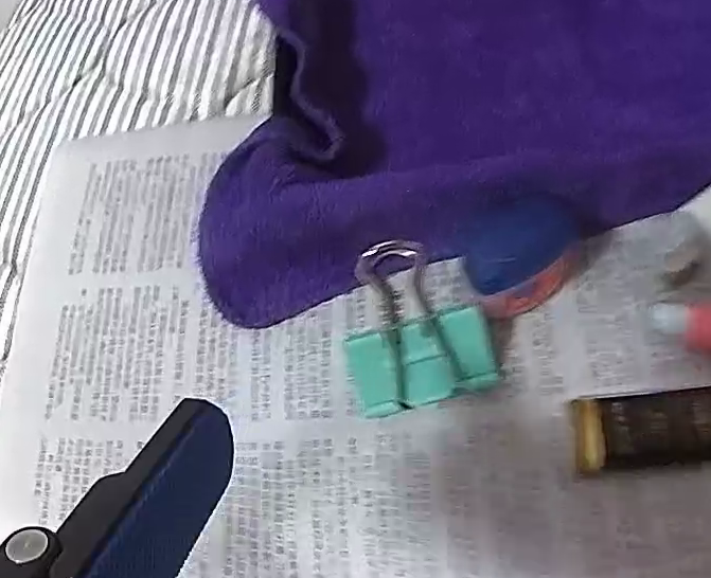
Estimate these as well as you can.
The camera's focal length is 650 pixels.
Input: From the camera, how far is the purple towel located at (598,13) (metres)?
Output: The depth is 0.254 metres.
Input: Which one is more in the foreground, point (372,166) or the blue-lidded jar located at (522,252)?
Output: The nearer one is the blue-lidded jar located at (522,252).
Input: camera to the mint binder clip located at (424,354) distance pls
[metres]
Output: Approximately 0.190 metres.
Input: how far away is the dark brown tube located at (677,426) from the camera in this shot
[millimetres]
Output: It's 167 millimetres away.
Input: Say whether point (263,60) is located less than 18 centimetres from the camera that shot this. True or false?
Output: false
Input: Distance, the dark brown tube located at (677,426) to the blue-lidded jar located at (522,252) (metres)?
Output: About 0.068 metres apart.
